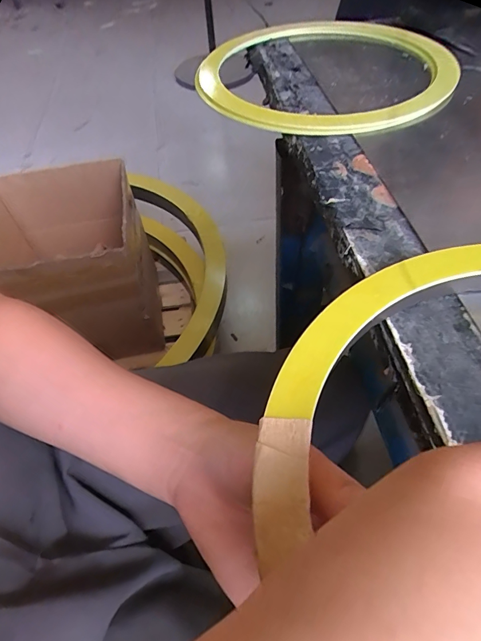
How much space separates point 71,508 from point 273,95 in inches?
15.17

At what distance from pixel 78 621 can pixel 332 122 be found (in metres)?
0.378

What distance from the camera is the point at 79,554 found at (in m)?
0.292

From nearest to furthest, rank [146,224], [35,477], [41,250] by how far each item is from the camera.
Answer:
[35,477] → [41,250] → [146,224]

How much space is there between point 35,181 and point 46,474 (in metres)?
0.754

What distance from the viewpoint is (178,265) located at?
103.7cm

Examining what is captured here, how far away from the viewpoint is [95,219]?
0.884m

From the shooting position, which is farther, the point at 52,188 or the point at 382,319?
the point at 52,188

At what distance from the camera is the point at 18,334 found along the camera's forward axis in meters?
0.270

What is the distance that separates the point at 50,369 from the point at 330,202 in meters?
0.209

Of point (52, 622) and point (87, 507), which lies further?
point (87, 507)

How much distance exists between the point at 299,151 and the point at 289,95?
7.9cm

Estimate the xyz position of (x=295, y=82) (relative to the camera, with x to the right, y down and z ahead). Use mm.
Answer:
(48, -208, 342)

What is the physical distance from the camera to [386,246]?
223mm

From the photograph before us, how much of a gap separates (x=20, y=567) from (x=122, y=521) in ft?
0.272

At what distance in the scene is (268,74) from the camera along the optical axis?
0.365 metres

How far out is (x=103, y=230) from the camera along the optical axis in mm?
895

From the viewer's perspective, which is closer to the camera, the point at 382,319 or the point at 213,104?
the point at 382,319

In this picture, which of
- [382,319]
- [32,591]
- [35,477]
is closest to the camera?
[382,319]

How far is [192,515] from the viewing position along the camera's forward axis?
194 mm

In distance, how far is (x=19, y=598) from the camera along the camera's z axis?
23.8cm

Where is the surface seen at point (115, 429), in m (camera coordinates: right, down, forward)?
(-0.073, 0.063, 0.228)

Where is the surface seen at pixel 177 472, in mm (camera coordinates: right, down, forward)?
(-33, 79, 203)
